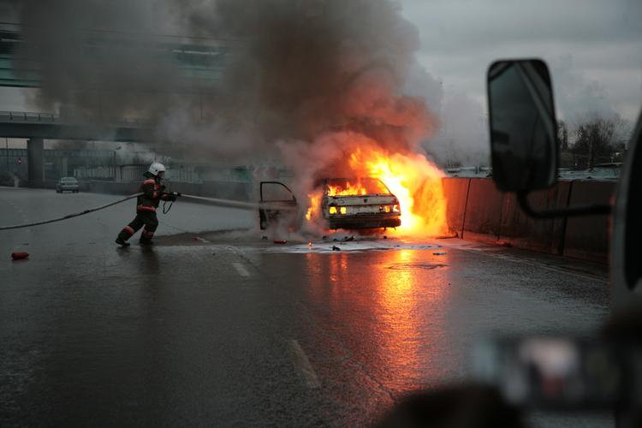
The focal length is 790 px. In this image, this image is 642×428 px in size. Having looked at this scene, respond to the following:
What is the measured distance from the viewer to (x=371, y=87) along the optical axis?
2252 cm

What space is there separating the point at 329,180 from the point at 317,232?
151cm

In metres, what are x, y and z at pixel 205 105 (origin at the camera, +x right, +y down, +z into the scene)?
(-4.22, -3.94, 28.67)

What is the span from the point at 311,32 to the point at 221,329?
1795cm

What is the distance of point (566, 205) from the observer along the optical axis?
13984 mm

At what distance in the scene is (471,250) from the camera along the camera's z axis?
1511cm

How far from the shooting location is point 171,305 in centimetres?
896

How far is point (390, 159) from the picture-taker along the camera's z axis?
69.0 ft

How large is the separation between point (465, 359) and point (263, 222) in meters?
13.0

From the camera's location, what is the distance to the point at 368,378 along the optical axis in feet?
18.6

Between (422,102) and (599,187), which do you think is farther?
(422,102)

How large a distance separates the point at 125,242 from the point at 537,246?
27.6 feet

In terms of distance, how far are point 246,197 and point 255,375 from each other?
3264cm

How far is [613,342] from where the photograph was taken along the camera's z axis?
1.43m

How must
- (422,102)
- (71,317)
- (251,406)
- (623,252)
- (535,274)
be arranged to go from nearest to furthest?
1. (623,252)
2. (251,406)
3. (71,317)
4. (535,274)
5. (422,102)

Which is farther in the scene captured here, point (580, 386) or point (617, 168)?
point (617, 168)

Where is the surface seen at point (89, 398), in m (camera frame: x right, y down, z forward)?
(-1.54, 1.23, 5.23)

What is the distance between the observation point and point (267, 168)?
2159 cm

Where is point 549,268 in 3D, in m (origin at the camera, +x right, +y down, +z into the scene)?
(3.53, 0.84, 12.20)

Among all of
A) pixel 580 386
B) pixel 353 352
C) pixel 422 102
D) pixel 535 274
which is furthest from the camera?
pixel 422 102

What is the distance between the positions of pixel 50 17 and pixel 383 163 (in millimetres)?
11165

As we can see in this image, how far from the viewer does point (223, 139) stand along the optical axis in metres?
27.6

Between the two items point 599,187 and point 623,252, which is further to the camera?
point 599,187
